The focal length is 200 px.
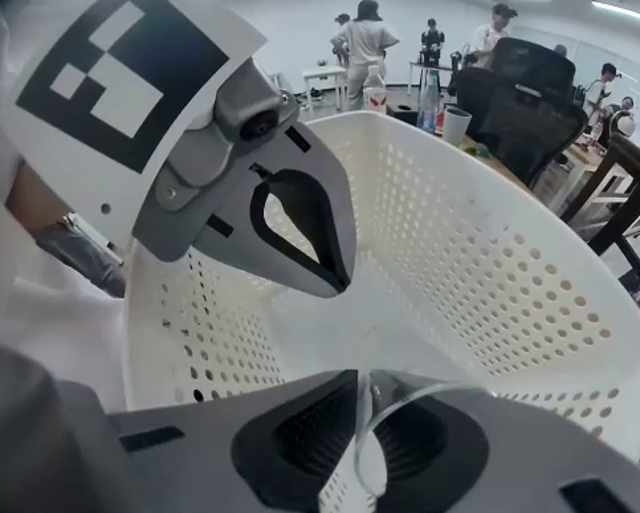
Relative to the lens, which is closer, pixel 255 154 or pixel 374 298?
pixel 255 154

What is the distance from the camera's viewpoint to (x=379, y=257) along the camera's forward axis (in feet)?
1.068

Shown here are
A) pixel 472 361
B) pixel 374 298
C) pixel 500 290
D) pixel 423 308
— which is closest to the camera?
pixel 500 290

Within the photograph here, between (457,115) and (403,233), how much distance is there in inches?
19.77

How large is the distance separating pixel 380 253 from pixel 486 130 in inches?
31.21

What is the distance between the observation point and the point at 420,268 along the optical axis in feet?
0.771

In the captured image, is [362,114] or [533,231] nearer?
[533,231]

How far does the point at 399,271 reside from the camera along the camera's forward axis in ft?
0.945

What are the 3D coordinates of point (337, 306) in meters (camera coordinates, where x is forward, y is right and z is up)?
(0.303, 0.025, -0.078)

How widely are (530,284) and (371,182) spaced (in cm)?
21.7

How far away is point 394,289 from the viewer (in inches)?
11.69

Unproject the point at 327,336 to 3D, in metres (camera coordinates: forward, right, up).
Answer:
(0.280, 0.009, -0.116)

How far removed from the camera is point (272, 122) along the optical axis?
82mm

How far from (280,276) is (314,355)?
192mm

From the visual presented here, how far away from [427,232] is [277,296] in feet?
0.812

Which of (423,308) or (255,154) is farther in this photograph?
(423,308)

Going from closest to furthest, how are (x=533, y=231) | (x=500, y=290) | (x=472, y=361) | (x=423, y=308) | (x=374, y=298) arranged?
(x=533, y=231)
(x=500, y=290)
(x=472, y=361)
(x=423, y=308)
(x=374, y=298)

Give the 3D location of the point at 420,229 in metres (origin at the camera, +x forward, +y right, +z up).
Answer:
(0.206, 0.112, 0.032)

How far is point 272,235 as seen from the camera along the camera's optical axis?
4.64 inches

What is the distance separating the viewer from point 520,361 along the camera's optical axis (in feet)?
0.387

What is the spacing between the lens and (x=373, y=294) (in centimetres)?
30.2

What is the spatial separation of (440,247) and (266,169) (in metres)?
0.179

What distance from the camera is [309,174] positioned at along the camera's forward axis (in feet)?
0.370
